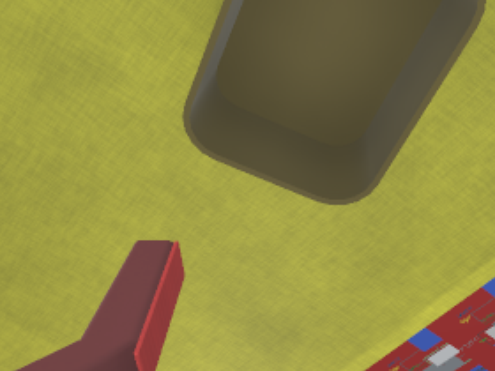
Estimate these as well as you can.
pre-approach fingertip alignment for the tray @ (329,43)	Left 0.2 in and up 0.2 in.
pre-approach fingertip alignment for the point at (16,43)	Left 5.8 in and up 0.1 in.
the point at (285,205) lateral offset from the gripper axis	Left 1.1 in.
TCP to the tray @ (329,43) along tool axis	4.8 in.
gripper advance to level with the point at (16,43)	5.1 in.
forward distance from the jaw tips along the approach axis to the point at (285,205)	4.7 in.
